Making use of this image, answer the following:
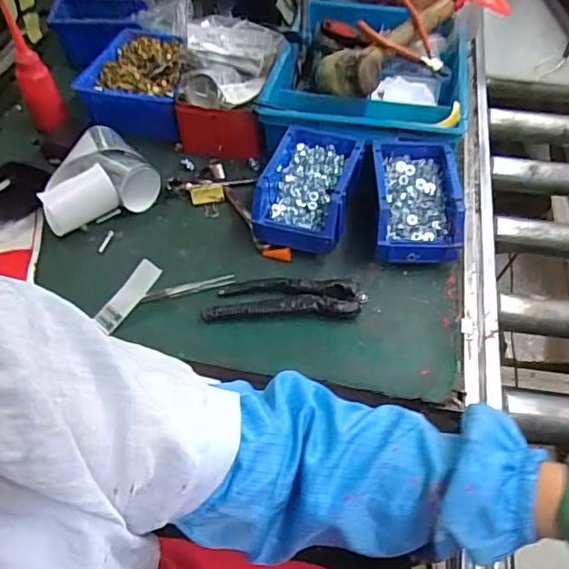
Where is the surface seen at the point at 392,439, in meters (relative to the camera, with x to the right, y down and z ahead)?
(0.068, 0.098, 0.313)

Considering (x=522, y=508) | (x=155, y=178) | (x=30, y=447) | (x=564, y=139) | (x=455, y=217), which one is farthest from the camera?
(x=564, y=139)

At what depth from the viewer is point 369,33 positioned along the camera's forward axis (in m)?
0.85

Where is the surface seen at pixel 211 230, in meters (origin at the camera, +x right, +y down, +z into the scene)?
(-0.091, -0.066, 0.719)

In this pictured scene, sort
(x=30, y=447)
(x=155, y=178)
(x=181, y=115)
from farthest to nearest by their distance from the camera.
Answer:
(x=181, y=115) > (x=155, y=178) > (x=30, y=447)

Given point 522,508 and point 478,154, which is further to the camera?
point 478,154

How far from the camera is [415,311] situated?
1.949 feet

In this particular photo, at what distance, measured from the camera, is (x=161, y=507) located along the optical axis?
0.26 metres

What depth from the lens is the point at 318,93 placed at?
82.3 cm

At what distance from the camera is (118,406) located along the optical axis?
9.60 inches

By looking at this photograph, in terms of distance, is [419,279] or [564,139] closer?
[419,279]

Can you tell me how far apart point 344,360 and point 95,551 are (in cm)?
37.1

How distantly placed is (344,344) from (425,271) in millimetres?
150

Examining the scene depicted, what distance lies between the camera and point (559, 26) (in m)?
1.39

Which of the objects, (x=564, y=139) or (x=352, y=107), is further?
(x=564, y=139)

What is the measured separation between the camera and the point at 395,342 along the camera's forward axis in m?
0.56

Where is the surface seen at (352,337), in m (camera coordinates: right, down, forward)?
(0.076, 0.061, 0.565)

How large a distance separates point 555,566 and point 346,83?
0.68 meters

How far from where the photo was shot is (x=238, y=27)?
814 millimetres

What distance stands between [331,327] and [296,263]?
4.40 inches

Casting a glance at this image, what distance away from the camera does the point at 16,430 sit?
192mm

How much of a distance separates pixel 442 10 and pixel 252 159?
45.3 centimetres

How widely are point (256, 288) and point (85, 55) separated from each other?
586 millimetres
